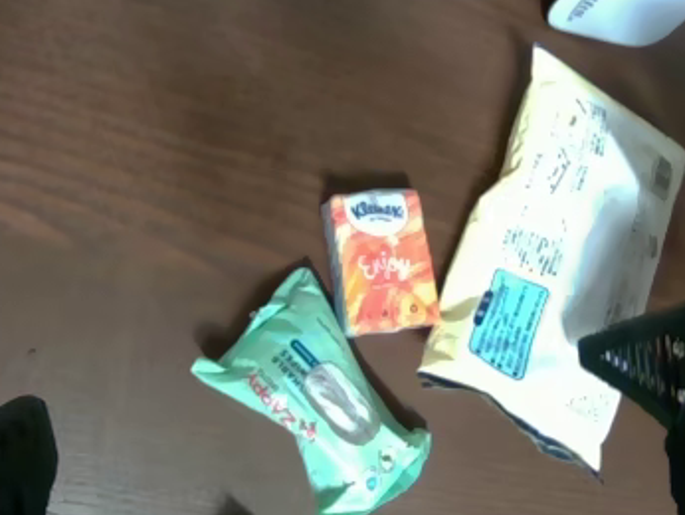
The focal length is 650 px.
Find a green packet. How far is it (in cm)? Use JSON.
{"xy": [286, 373], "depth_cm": 30.8}
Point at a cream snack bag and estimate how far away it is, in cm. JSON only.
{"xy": [555, 264], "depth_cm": 36.9}
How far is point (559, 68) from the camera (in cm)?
41.0
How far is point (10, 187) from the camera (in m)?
0.324
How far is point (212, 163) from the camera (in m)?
0.354
